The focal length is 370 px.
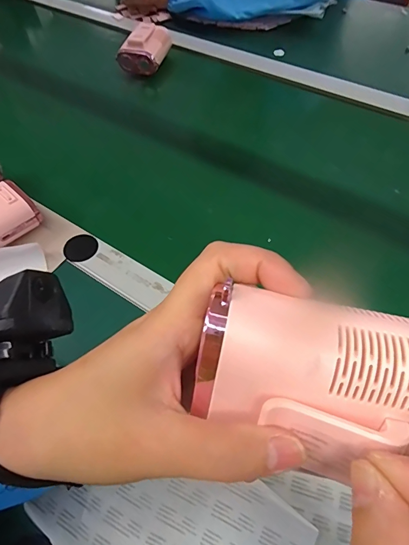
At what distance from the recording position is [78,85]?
3.927ft

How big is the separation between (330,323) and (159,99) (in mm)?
627

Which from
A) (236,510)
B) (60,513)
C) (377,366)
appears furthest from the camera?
(60,513)

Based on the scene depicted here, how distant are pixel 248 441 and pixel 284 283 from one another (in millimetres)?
54

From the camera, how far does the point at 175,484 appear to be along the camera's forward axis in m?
0.255

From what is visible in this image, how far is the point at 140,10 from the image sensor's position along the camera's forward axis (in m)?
0.796

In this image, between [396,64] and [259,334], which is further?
[396,64]

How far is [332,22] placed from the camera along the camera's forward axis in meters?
0.744

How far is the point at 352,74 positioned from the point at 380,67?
4.9cm

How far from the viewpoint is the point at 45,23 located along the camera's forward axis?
997 mm

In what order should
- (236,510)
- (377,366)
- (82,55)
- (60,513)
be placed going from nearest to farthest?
(377,366) < (236,510) < (60,513) < (82,55)

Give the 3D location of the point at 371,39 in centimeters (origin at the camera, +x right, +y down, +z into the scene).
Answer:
(30.9, -43.2, 69.3)

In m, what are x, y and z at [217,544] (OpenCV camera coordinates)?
(0.008, 0.173, 0.238)

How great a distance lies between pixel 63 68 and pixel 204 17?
60.4 centimetres

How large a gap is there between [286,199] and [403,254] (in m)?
0.189

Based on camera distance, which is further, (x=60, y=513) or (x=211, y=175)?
(x=211, y=175)

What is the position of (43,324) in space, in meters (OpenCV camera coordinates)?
(-0.067, 0.022, 0.156)

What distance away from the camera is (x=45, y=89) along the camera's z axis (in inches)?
45.00

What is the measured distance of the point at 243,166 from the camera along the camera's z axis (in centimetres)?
55.0

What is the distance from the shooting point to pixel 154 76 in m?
0.663

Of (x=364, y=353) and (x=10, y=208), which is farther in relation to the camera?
(x=10, y=208)

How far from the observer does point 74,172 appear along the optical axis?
51.1 centimetres
